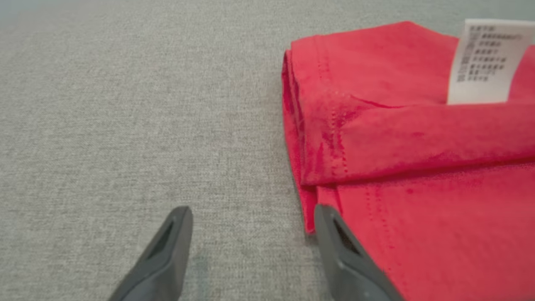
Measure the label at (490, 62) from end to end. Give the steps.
Actual size ≈ 3.4 cm
Endpoints: (480, 103), (501, 19)
Size in pixels = √((501 − 480)² + (103 − 19)²) = 87 px
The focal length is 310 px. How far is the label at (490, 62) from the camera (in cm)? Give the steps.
Depth = focal length × actual size ÷ size in pixels = 310 × 3.4 ÷ 87 = 12.1 cm
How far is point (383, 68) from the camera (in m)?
0.153
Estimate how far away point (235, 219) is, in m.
0.127
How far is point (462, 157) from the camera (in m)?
0.120
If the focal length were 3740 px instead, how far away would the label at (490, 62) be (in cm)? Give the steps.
Depth = focal length × actual size ÷ size in pixels = 3740 × 3.4 ÷ 87 = 146.2 cm
